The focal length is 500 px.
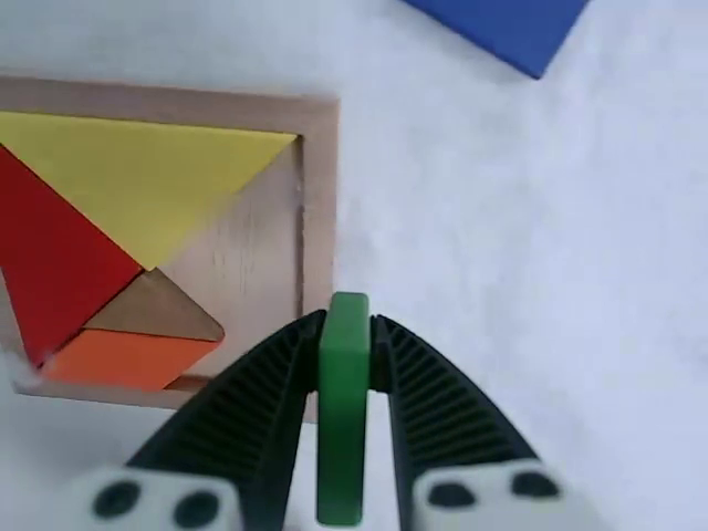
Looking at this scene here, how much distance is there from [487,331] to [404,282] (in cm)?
3.7

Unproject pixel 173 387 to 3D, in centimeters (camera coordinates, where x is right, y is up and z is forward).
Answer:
(-6.9, -5.2, 20.1)

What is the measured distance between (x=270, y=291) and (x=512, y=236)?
86mm

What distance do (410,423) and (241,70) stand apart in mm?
113

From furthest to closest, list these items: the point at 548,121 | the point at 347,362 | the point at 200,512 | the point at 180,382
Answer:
the point at 180,382 → the point at 548,121 → the point at 347,362 → the point at 200,512

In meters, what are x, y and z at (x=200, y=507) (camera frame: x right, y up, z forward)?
(-0.021, -0.036, 0.072)

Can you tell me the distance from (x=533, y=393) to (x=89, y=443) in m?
0.19

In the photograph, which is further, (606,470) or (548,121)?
(606,470)

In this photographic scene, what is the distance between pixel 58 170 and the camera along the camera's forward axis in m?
0.16

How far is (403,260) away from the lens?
0.568 feet

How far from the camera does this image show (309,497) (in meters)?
0.23

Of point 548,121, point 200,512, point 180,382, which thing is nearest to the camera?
point 200,512

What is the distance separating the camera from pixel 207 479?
77 mm

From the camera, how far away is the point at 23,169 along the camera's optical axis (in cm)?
15.8

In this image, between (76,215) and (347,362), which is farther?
(76,215)

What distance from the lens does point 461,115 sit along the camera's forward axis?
0.15 m

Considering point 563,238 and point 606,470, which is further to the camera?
point 606,470

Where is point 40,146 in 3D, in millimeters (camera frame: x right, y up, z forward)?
(-96, 35, 157)

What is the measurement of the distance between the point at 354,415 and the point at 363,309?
31 millimetres

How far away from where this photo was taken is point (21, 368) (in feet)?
0.66

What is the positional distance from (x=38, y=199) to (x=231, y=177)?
0.06 metres

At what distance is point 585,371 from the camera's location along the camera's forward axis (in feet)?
0.62

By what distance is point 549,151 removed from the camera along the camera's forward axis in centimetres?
15.4
